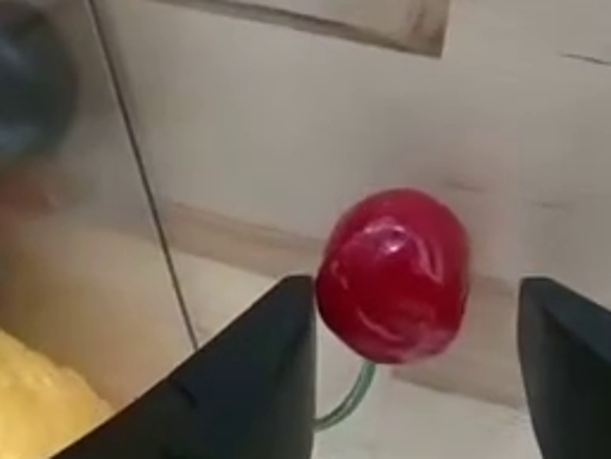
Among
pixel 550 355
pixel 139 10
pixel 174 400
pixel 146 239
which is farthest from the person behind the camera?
pixel 146 239

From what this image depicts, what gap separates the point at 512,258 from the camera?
11.5cm

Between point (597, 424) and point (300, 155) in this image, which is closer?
point (597, 424)

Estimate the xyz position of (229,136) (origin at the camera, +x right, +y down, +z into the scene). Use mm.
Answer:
(-12, -15, 124)

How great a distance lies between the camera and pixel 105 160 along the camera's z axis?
0.134 metres

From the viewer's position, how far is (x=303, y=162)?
12.1 centimetres

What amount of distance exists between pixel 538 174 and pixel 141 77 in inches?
2.51

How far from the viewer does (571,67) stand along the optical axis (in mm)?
99

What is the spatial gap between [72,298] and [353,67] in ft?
0.249

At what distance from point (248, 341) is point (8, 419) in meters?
0.064

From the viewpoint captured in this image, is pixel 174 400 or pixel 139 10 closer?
pixel 174 400

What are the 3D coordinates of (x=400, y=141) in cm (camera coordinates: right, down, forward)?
(1.4, -1.3, 11.3)

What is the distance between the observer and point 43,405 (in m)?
0.133

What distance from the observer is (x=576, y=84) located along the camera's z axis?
9.9 centimetres

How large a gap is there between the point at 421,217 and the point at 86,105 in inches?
2.39

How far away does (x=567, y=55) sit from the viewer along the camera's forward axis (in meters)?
0.098

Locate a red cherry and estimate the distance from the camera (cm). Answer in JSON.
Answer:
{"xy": [395, 277], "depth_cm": 10.4}

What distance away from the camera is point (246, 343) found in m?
0.083
